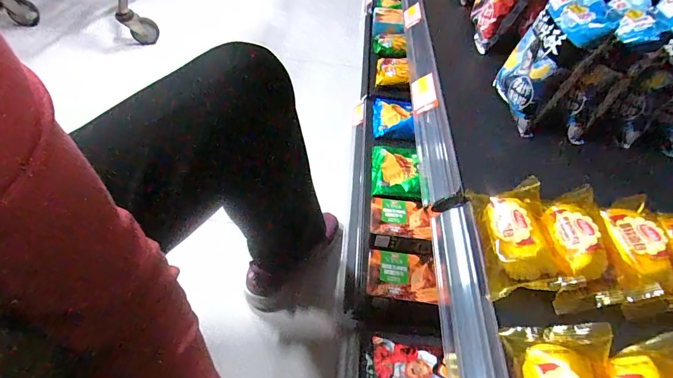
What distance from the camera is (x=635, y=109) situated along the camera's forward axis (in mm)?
464

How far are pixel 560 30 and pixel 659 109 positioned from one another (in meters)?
0.171

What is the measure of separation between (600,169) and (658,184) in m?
0.071

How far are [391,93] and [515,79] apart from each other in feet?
1.989

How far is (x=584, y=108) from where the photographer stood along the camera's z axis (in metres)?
0.468

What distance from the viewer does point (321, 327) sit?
0.700 m

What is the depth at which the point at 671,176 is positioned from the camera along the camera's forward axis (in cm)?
48.8

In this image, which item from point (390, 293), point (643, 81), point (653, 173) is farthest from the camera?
point (390, 293)

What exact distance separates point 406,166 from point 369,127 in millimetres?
186

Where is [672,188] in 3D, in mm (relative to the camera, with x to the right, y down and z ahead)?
(442, 0, 489)

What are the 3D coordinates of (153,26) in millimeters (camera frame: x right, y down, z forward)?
(-632, -562, 1287)

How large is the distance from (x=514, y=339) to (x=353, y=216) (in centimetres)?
51.3

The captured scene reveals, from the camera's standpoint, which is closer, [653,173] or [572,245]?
[572,245]

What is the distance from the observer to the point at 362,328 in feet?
2.251

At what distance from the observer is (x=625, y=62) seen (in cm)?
42.7

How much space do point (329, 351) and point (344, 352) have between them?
0.091ft

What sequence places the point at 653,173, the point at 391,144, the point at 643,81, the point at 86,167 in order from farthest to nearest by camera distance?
the point at 391,144, the point at 653,173, the point at 643,81, the point at 86,167

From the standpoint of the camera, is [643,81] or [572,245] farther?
[643,81]

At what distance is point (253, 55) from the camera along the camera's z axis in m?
0.421

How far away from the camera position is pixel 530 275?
321mm

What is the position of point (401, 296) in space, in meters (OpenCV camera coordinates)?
(0.108, 0.179, 0.619)

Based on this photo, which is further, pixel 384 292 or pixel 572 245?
pixel 384 292

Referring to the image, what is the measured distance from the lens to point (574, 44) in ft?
1.372
